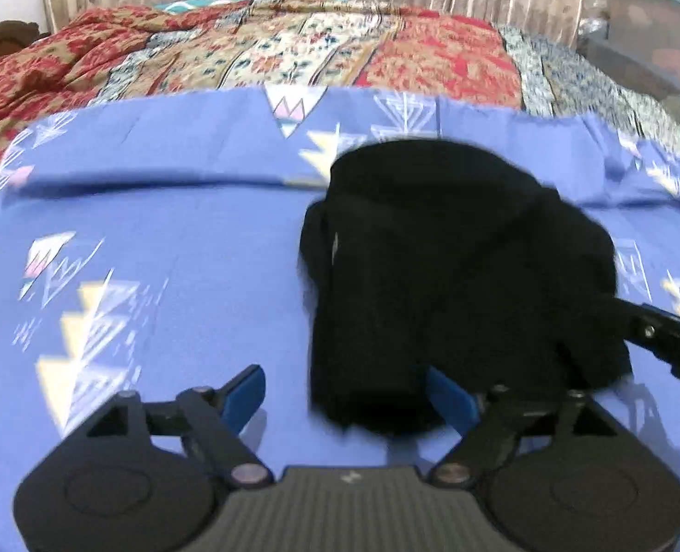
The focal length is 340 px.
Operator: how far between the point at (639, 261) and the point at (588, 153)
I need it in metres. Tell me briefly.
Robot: Just about 0.165 m.
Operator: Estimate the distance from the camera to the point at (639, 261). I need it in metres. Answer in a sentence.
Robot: That's 0.286 m.
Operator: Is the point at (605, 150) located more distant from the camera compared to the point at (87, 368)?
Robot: Yes.
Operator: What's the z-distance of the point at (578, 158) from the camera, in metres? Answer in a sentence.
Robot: The point at (578, 158) sits about 0.357 m away.
